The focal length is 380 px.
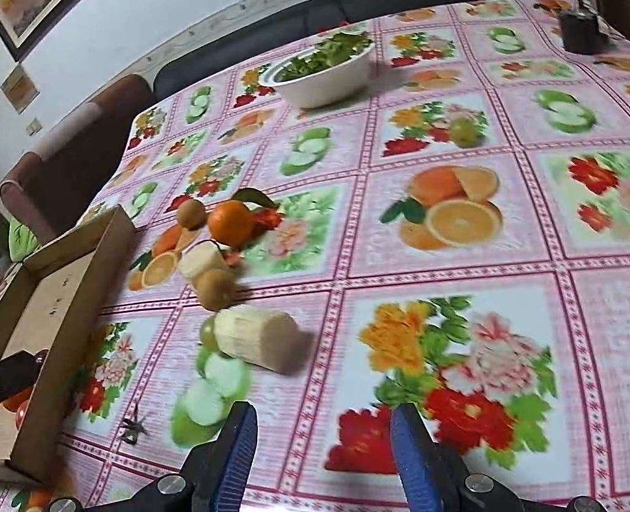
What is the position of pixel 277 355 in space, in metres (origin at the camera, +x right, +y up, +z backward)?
(-0.018, -0.047, -0.178)

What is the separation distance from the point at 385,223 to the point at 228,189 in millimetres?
193

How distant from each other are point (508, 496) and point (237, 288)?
0.698 feet

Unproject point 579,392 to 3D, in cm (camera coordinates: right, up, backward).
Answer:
(10.5, -4.9, -11.6)

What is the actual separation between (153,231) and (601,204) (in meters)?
0.400

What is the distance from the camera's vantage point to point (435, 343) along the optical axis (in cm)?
16.4

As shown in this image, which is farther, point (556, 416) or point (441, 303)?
point (441, 303)

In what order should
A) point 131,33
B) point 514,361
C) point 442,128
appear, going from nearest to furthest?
point 514,361, point 442,128, point 131,33

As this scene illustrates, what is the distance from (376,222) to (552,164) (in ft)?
0.444

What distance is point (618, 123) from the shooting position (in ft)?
0.746

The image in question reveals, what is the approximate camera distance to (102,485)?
16.7 centimetres

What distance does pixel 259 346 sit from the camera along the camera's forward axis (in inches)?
6.71

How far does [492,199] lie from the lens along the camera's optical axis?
22.1cm

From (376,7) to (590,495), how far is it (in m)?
1.585

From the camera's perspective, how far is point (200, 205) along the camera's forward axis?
33.9cm

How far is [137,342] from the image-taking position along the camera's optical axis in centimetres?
25.2

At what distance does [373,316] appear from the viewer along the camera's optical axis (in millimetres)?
191

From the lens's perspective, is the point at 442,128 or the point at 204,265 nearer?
the point at 204,265

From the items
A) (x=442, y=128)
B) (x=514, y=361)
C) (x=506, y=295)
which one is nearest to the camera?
(x=514, y=361)

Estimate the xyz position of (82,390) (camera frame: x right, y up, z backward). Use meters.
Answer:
(-0.179, -0.096, -0.237)

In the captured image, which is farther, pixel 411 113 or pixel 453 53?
pixel 453 53

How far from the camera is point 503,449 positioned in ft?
0.371

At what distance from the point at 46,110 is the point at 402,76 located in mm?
2570
